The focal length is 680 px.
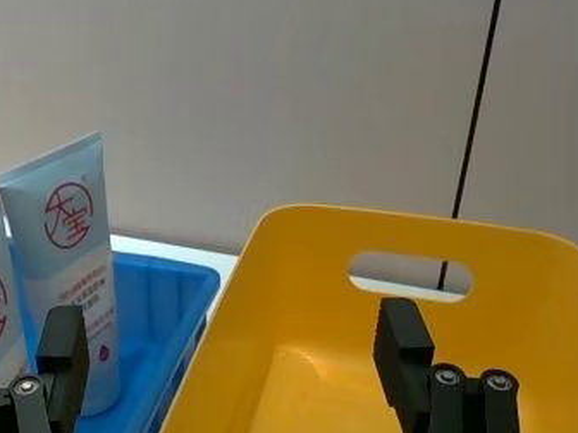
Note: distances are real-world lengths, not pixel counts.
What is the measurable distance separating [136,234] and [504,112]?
0.34 m

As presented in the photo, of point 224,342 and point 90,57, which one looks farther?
point 90,57

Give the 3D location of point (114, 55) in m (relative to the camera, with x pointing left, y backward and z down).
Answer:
(0.145, -0.554, -0.134)

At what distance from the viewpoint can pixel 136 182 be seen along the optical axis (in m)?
0.61

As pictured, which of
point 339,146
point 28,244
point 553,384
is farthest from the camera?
point 339,146

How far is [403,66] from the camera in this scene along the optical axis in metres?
0.51

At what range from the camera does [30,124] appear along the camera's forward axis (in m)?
0.60

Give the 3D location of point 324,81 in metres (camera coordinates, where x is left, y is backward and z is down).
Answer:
(-0.025, -0.526, -0.102)

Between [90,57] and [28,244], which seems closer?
[28,244]

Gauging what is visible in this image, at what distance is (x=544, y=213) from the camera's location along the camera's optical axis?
536 mm

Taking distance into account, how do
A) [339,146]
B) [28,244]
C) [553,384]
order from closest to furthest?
1. [28,244]
2. [553,384]
3. [339,146]

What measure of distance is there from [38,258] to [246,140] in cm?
25.3

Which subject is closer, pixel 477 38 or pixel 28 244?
pixel 28 244

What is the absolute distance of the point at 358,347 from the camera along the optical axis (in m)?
0.48

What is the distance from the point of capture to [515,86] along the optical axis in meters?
0.50

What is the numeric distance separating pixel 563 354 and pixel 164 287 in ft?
0.84

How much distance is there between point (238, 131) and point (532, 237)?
0.824 feet

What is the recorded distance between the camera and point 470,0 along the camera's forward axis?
0.48 metres

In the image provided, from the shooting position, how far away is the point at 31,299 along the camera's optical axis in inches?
14.22

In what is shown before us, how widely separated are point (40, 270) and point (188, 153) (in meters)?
0.25

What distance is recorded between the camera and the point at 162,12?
20.76 inches

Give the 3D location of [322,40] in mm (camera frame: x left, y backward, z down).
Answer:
(-23, -511, -130)

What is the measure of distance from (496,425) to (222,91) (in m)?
0.44
